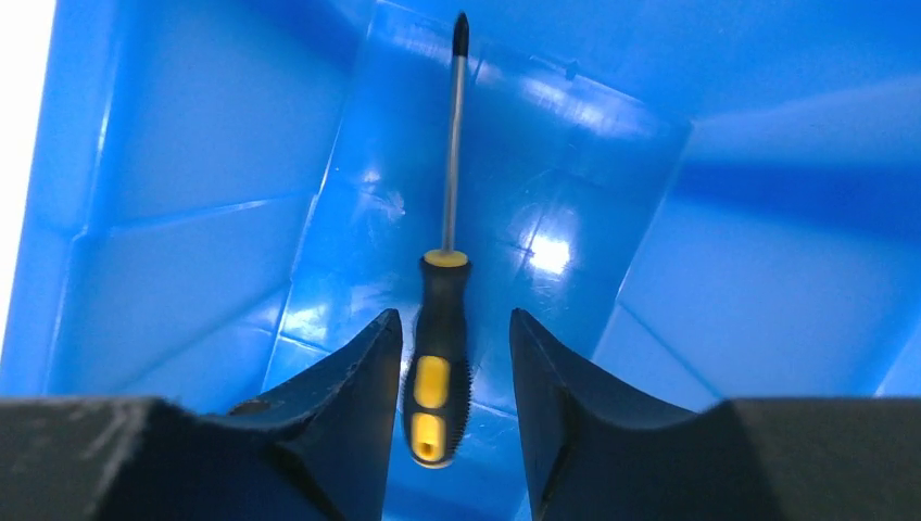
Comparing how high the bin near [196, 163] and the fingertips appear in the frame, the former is higher.
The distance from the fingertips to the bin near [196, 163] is 8.4 centimetres.
